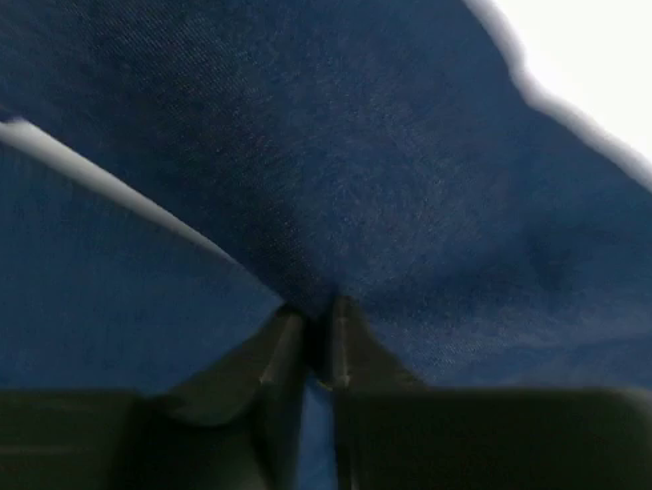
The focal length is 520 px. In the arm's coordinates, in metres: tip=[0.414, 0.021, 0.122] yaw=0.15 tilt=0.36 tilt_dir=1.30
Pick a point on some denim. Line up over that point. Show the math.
Denim: at (285, 81)
Going straight down, the gripper lands at: (310, 253)
Gap right in the image ≈ -0.004 m
Gap up in the image ≈ 0.052 m
Image right, in the arm's axes = (cos(yaw), sin(yaw)) = (cos(0.15), sin(0.15)) = (0.989, 0.149)
Image up, in the arm's axes = (-sin(yaw), cos(yaw)) = (-0.149, 0.989)
Move = gap right · image right + gap up · image up = -0.004 · (0.989, 0.149) + 0.052 · (-0.149, 0.989) = (-0.012, 0.051) m
Goal = tip + move = (0.414, 0.021) + (-0.012, 0.051) = (0.402, 0.072) m
Distance to move = √((-0.012)² + 0.051²) = 0.052 m
Lined up before the move (within 0.02 m)? 0.052 ≥ 0.02, so no
